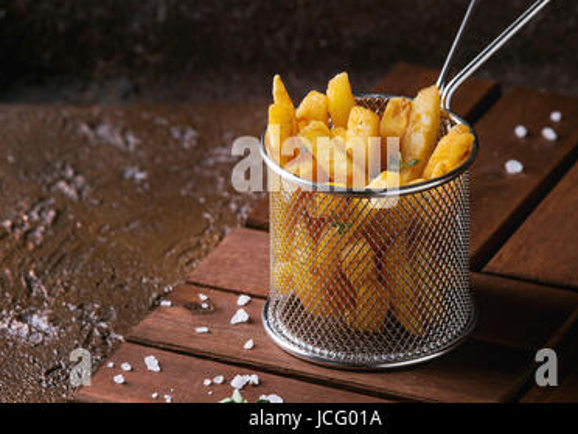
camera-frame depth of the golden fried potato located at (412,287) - 71.1 centimeters
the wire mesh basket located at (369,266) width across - 10.0 centimeters
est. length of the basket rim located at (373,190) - 8.6 centimeters
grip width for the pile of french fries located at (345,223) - 7.9 centimeters
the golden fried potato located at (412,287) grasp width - 2.0 centimeters
